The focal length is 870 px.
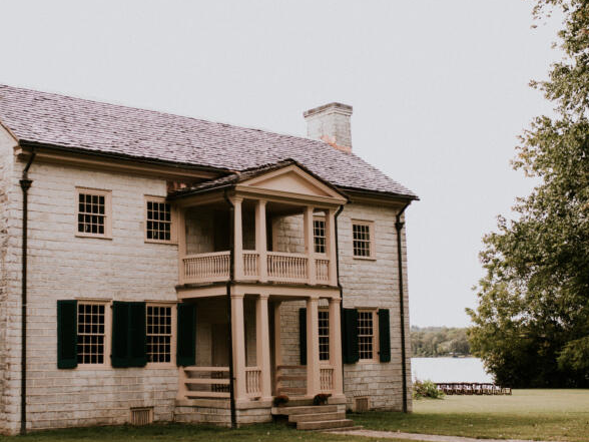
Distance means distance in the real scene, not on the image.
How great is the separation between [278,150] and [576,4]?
10890 mm

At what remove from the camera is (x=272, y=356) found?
25.3 m

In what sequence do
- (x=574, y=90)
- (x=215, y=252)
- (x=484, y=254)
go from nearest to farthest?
(x=574, y=90) → (x=215, y=252) → (x=484, y=254)

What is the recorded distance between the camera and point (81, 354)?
21.0 metres

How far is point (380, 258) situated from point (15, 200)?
12.6 meters

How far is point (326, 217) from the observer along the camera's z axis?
998 inches

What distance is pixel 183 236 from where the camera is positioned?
23.5 m

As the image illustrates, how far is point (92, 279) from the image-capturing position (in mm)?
21347

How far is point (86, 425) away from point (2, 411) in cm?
209

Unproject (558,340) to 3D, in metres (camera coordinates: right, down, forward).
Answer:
(16.17, 7.35, 55.28)

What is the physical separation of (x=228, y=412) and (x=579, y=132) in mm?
10447

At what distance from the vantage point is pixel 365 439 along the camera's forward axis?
1885 cm

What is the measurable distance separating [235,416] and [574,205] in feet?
30.7

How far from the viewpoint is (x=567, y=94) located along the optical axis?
786 inches

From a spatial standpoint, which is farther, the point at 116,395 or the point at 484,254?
the point at 484,254

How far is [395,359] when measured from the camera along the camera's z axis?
92.8 feet

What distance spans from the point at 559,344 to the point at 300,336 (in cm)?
3385

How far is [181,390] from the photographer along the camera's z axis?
2270 centimetres

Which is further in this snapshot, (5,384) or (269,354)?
(269,354)

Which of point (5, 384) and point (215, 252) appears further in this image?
point (215, 252)

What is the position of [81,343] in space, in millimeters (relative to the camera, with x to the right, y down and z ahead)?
(-5263, 3031, 21067)

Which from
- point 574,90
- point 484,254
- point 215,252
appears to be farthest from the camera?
point 484,254

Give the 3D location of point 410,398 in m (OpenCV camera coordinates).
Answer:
(3.71, 5.74, 28.55)
